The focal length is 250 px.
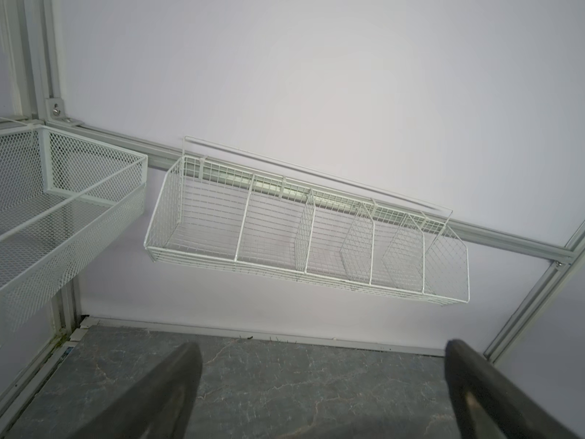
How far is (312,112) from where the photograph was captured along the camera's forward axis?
1.429 feet

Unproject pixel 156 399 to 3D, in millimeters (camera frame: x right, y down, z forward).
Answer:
(-38, 47, 73)

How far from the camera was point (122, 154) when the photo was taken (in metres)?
0.42

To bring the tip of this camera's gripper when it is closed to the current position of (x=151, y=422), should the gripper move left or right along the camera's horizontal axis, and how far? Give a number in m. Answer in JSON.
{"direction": "left", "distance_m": 0.047}

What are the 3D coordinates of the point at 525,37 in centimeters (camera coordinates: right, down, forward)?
(41.3, -30.2, 39.4)

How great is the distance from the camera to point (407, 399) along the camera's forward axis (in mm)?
575

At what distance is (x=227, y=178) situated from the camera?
46.0 cm

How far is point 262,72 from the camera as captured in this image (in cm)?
40.6

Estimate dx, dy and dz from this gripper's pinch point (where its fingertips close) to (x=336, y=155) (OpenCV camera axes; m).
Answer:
(0.078, -0.165, 0.375)

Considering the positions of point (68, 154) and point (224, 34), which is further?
point (68, 154)

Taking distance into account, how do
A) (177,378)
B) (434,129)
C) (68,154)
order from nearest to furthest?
(177,378) → (68,154) → (434,129)

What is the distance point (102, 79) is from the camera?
1.324 feet

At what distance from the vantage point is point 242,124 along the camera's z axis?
0.44 meters

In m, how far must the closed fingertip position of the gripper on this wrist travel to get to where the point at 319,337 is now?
0.63

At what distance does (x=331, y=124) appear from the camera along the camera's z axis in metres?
0.45

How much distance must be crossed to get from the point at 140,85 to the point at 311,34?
28.1 cm

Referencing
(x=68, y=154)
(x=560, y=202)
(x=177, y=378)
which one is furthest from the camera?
(x=560, y=202)

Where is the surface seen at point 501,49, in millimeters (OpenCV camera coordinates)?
(373, -283, 400)

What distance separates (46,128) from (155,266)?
28.0 centimetres

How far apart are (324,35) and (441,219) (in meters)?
0.43

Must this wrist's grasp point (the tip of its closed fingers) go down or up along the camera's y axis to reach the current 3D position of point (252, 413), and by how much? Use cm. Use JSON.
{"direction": "down", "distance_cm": 29.8}

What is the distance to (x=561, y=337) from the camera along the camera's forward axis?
1.931 ft

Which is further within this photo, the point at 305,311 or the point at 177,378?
the point at 305,311

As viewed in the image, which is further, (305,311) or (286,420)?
(305,311)

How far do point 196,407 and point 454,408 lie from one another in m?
0.52

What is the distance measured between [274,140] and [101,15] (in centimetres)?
28.5

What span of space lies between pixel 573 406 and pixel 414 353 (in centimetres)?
37.0
